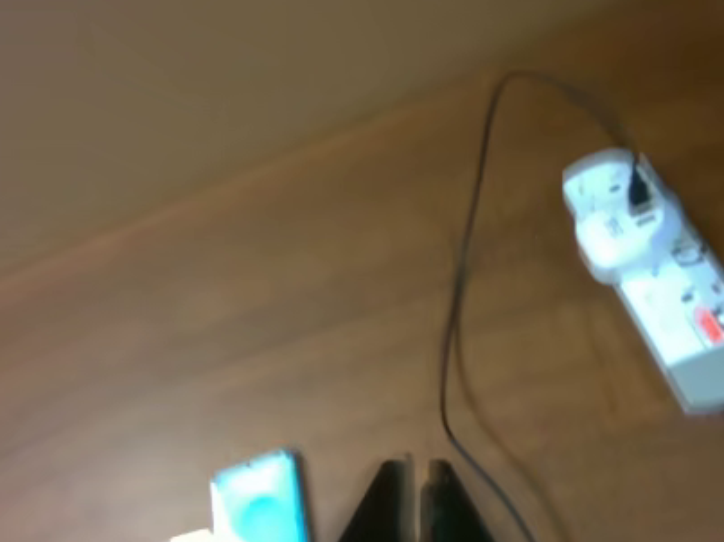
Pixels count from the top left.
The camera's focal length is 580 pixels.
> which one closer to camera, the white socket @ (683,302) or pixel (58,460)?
The white socket @ (683,302)
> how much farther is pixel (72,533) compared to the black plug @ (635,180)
99 mm
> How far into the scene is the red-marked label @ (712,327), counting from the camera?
356 mm
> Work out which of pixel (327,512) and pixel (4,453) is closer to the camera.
Pixel (327,512)
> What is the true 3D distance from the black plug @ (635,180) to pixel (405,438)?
251 mm
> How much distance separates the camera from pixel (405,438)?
428 mm
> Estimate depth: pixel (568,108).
511 mm
